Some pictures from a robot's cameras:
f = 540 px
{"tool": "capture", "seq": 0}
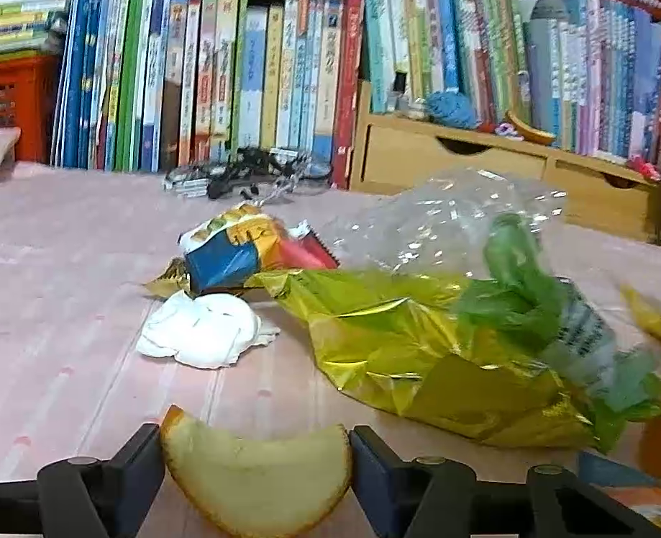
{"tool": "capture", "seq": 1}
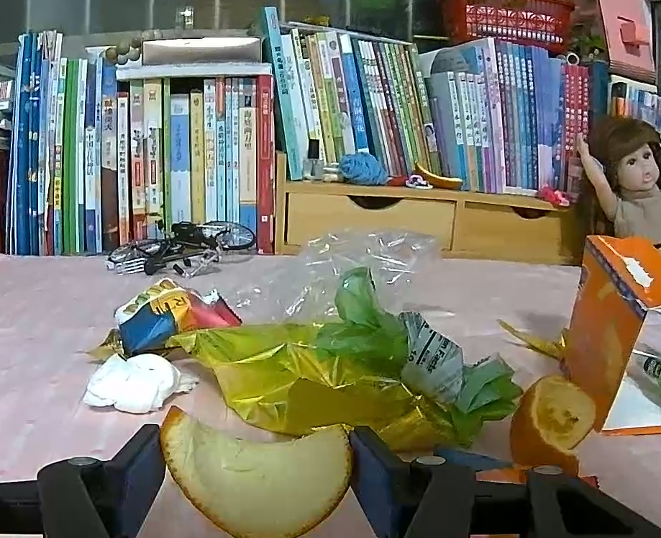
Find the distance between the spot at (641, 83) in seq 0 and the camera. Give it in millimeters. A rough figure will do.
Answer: 644 mm
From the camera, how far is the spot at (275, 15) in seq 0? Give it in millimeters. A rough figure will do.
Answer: 592 mm
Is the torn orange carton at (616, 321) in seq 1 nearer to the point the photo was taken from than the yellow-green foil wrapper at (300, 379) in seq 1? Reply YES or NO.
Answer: NO
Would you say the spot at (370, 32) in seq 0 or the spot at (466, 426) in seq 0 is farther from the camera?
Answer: The spot at (370, 32) in seq 0
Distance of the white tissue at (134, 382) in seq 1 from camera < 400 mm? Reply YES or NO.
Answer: YES
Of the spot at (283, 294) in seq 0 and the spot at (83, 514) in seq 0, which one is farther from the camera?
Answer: The spot at (283, 294) in seq 0
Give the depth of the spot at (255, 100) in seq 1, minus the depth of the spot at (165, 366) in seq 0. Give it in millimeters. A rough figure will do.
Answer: 439 mm
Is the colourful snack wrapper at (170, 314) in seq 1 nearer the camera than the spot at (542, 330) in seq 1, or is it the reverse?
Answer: The colourful snack wrapper at (170, 314) in seq 1
